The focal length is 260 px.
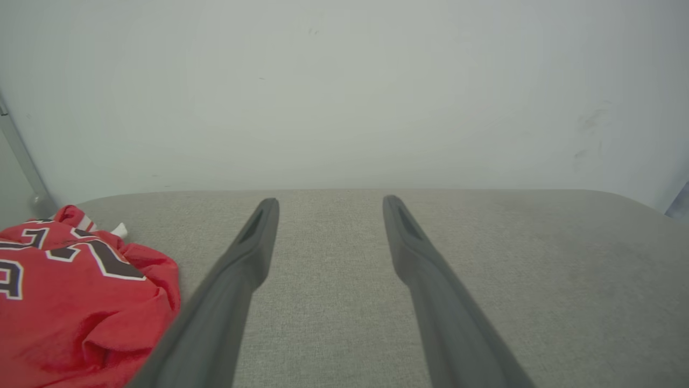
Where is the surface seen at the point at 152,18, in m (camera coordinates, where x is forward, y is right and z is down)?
(0.479, -0.359, -0.314)

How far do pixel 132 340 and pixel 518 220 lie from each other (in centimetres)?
47.1

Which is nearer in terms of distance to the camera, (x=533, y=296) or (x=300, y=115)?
(x=533, y=296)

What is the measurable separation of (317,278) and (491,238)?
0.238 meters

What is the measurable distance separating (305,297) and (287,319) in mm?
27

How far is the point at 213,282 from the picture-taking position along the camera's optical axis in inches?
2.67

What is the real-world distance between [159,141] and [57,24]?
0.899ft

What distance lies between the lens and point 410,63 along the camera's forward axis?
1.846ft

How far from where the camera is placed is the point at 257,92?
55.8 centimetres

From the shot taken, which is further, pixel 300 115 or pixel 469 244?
pixel 300 115

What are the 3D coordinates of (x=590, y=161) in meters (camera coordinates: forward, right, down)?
(0.723, 0.712, -0.066)

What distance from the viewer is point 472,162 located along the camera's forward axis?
2.246ft

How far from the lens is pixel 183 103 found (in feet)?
1.813

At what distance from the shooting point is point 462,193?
0.479m

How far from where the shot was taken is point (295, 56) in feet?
1.754

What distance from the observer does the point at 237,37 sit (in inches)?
20.01

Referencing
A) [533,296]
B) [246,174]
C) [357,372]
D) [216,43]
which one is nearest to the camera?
[357,372]

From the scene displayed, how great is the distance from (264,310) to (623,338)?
1.106 feet

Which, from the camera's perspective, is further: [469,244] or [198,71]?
[198,71]

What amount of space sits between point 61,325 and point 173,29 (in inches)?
20.67

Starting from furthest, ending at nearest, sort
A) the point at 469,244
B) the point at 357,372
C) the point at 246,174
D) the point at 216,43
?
1. the point at 246,174
2. the point at 216,43
3. the point at 469,244
4. the point at 357,372

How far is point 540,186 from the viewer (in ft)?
2.429

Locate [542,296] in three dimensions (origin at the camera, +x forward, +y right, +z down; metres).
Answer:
(0.266, 0.210, 0.117)
